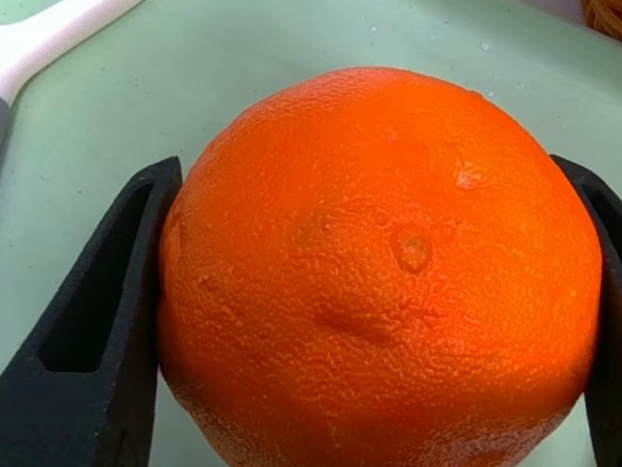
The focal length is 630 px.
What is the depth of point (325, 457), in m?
0.077
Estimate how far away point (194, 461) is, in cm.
13.8
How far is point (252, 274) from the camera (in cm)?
7.9
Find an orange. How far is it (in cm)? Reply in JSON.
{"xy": [379, 308], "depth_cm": 7.4}
